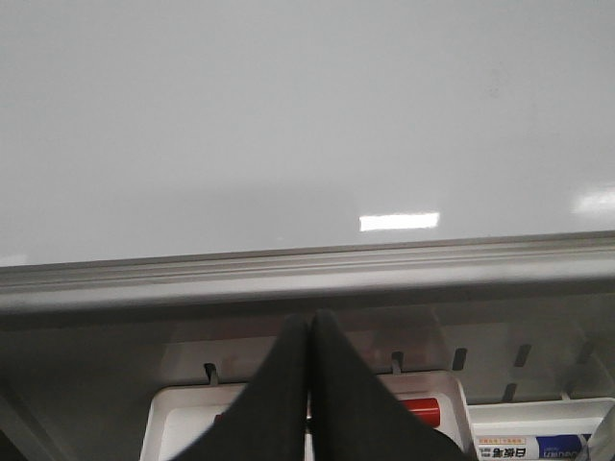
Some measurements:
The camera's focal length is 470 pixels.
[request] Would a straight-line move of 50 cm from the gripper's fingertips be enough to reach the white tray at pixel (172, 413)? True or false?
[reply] True
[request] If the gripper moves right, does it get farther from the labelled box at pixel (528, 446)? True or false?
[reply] False
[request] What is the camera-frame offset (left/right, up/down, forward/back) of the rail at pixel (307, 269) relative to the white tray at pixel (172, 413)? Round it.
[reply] 9 cm right, 11 cm up, 12 cm back
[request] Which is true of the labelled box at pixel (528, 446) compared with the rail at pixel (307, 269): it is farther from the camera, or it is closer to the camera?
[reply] Farther
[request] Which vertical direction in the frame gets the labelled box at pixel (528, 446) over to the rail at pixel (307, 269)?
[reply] Up
